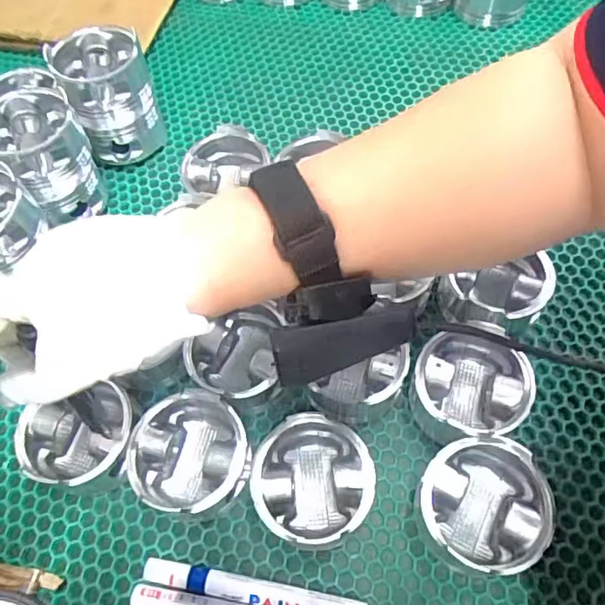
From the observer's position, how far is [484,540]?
35.6 cm

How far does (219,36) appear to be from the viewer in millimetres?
646

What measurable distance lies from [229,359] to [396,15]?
0.47 m

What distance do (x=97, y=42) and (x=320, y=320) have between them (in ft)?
1.31

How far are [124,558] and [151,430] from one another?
3.61 inches

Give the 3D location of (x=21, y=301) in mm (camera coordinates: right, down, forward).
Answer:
(-127, -1, 247)

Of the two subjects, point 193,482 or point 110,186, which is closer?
point 193,482

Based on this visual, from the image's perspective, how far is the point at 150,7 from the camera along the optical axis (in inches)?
26.36

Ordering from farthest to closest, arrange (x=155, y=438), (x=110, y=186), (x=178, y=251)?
1. (x=110, y=186)
2. (x=155, y=438)
3. (x=178, y=251)

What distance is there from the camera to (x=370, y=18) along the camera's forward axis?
0.65m

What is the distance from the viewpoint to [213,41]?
0.64 meters

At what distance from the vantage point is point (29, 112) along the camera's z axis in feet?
1.52

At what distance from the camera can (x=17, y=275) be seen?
254mm

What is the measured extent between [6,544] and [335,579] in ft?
0.76

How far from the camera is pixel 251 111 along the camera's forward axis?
0.58 metres

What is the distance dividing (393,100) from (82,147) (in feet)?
1.03

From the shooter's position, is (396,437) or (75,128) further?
(75,128)

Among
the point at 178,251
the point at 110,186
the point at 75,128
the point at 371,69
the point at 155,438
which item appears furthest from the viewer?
the point at 371,69

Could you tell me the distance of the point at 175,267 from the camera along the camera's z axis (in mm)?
257

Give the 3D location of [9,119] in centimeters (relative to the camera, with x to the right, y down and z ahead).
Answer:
(-25.1, -15.7, 46.6)

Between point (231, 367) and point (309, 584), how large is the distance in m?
0.16

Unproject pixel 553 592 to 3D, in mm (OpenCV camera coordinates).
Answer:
(161, 186, 351)

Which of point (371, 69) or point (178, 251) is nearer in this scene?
point (178, 251)
